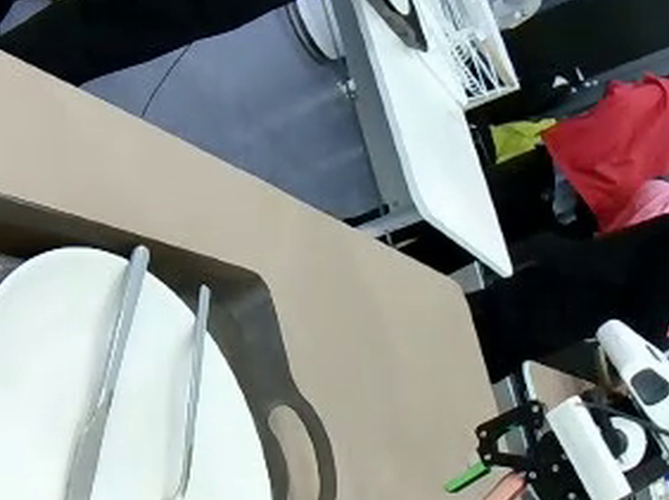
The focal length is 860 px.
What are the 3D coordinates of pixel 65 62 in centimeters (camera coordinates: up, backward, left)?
(29.2, -125.2, 40.5)

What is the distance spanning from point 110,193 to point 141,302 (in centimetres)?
9.3

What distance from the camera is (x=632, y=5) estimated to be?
4.11 meters

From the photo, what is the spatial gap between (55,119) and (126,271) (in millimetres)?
117

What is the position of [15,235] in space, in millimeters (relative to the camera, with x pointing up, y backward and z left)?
(10, -433, 167)

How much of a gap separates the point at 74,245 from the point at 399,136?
0.91 metres

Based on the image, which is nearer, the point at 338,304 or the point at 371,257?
the point at 338,304

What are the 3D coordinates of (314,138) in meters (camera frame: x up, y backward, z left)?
(0.427, -3.274, 0.075)

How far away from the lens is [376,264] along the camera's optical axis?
970 millimetres

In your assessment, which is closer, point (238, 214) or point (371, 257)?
point (238, 214)

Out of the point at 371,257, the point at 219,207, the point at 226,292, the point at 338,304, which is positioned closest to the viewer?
the point at 226,292

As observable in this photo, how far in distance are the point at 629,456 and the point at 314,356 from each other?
0.29 meters

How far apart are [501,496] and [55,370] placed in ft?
1.27

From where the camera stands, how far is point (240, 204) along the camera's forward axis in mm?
719

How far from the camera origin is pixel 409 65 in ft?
5.15

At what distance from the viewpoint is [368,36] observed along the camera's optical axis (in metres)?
1.38

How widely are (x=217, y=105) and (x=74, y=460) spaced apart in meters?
2.28

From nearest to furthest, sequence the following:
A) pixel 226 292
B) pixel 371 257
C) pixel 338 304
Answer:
pixel 226 292, pixel 338 304, pixel 371 257

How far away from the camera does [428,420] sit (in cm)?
95.5

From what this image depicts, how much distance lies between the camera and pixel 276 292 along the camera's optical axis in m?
0.72

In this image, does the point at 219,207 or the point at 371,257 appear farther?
the point at 371,257

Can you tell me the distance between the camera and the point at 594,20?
419.7cm

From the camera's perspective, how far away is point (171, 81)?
2.42m
